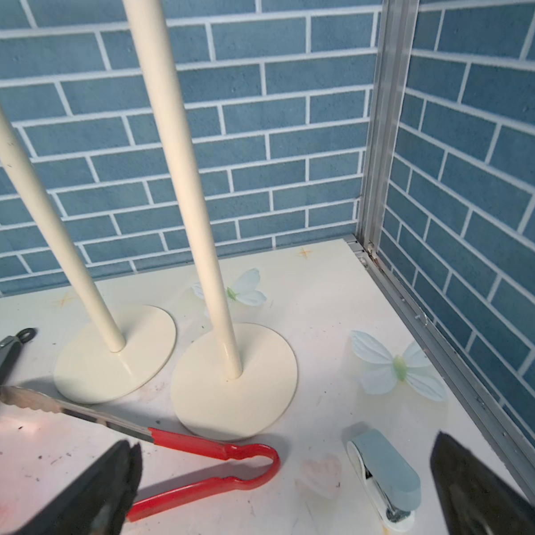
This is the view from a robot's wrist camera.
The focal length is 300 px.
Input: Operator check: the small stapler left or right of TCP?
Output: right
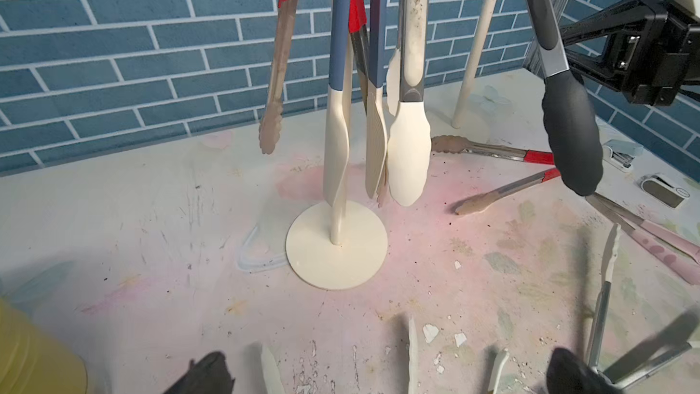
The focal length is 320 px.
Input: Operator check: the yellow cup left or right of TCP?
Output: left
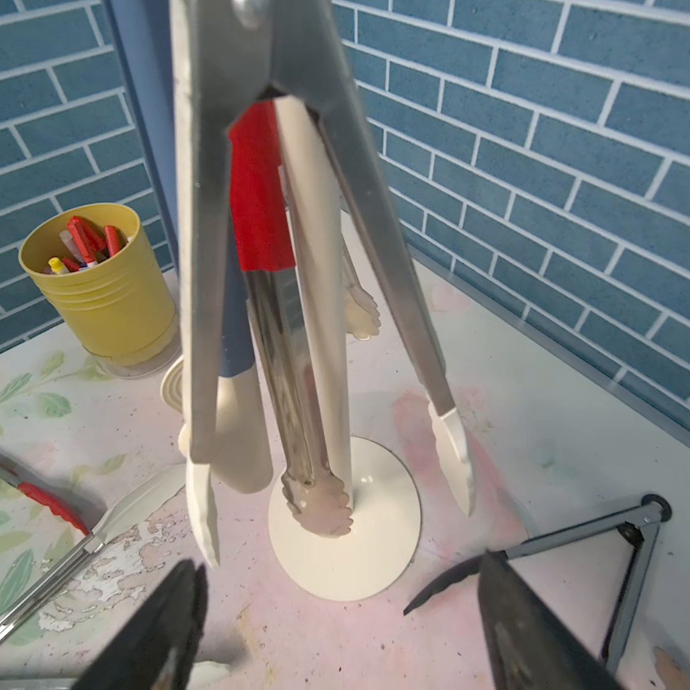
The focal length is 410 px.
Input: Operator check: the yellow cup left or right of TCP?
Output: left
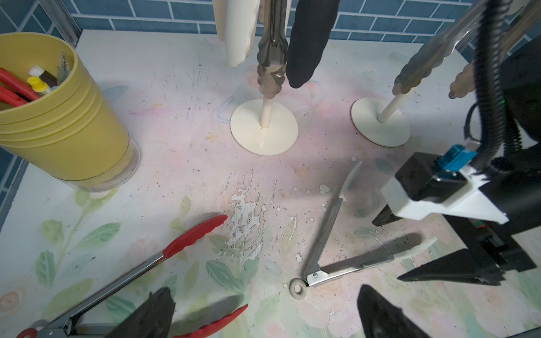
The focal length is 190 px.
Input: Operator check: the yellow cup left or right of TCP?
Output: left
